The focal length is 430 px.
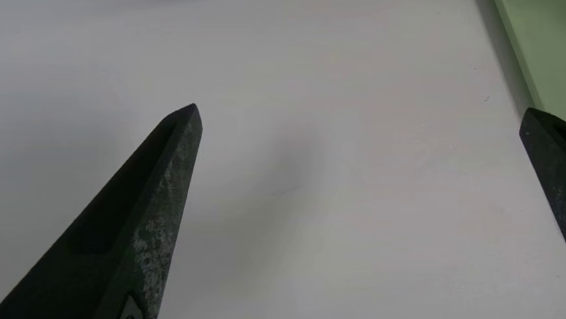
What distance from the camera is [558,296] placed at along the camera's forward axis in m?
0.217

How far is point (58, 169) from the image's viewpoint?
25.5 cm

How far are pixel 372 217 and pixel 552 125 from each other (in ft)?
0.447

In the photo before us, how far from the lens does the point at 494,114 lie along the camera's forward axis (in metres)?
0.240

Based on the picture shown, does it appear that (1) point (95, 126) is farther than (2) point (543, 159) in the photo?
Yes

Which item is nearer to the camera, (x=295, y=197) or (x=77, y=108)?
(x=295, y=197)

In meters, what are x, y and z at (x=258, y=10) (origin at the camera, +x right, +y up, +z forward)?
(-0.015, 0.093, 0.266)

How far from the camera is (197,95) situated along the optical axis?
0.843 feet

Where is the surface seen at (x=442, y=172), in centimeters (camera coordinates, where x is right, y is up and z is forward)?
(9.0, -0.8, 23.6)

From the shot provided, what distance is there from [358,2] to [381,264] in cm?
15.8

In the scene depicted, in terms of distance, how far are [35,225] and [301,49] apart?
17.7 centimetres

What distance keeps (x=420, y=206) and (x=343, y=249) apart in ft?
0.160

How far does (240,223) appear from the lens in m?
0.239

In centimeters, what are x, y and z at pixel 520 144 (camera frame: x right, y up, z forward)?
(13.7, 0.8, 23.5)

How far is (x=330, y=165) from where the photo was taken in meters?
0.242

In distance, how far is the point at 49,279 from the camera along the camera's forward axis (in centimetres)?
7.5

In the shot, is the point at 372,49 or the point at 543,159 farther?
the point at 372,49

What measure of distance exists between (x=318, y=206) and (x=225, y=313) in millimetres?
73

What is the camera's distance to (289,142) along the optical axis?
247 mm

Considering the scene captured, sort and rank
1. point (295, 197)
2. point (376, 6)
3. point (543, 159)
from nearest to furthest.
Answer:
point (543, 159) < point (295, 197) < point (376, 6)

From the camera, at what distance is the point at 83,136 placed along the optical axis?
0.844 feet

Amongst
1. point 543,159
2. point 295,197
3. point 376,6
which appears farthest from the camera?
point 376,6

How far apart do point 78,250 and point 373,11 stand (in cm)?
22.9
